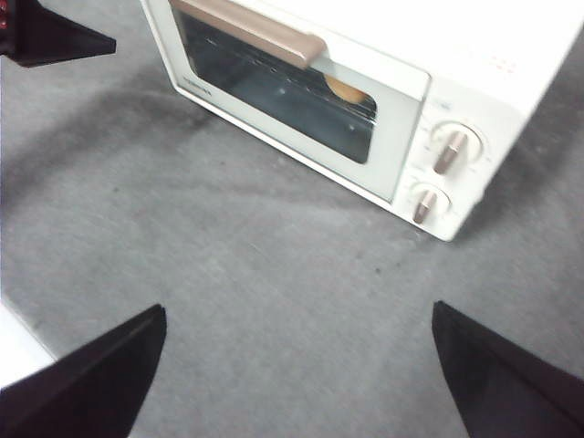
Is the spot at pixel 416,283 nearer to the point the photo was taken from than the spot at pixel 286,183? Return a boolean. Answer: true
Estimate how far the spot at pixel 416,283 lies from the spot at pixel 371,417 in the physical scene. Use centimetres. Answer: approx. 13.1 cm
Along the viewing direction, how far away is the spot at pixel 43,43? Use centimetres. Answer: approx. 35.9 cm
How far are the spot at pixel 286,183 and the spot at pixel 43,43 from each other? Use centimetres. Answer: approx. 26.2 cm
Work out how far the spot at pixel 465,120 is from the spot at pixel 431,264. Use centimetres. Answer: approx. 18.1 cm
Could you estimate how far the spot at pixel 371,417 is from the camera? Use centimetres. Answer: approx. 35.0 cm
